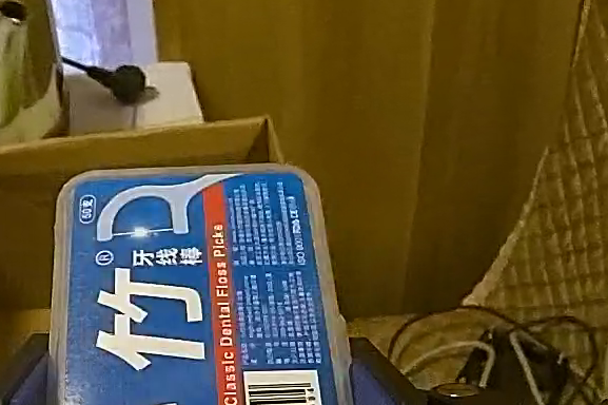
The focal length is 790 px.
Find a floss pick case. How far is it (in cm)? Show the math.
Pixel: (198, 364)
Edge pixels: (54, 373), (349, 366)
Size in pixels = √((349 - 54)² + (373 - 366)²) = 295 px
Actual size ≈ 4.7 cm
Distance = focal length · actual size / size in pixels = 790 · 4.7 / 295 = 12.6 cm
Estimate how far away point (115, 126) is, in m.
0.713
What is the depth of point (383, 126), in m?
0.905
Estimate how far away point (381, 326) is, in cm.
95.0
